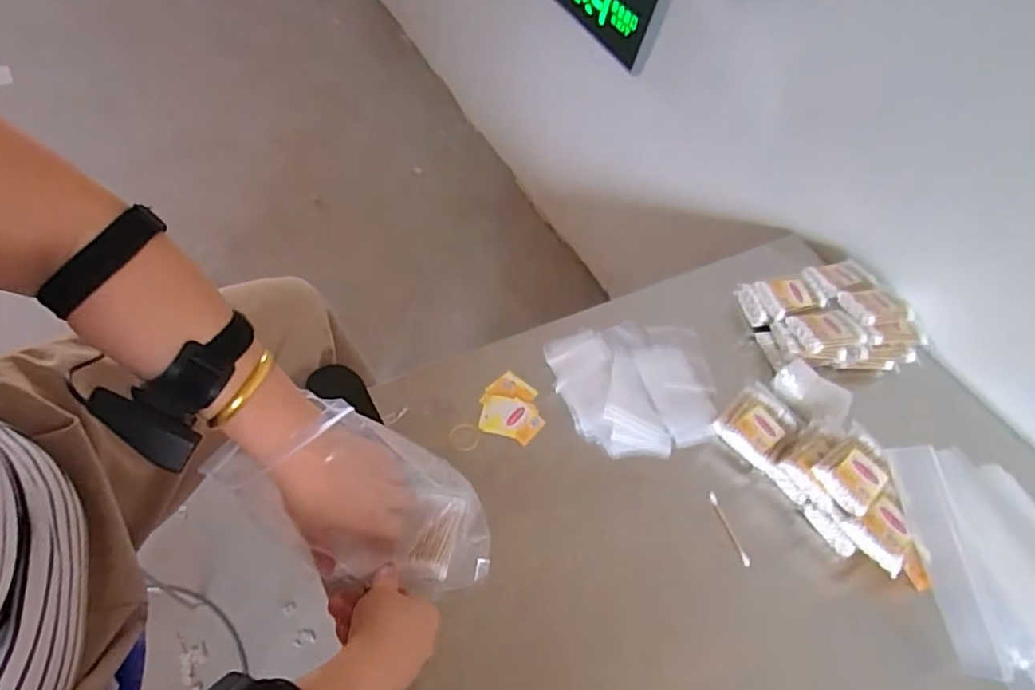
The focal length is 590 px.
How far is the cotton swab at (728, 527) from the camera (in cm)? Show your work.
Opposite edges: (708, 492), (749, 567)
Actual span ≈ 8.6 cm
Apparent span = √((749 − 708)² + (567 − 492)²) = 85 px
Distance = focal length × actual span / apparent span = 590 × 8.6 / 85 = 59.7 cm
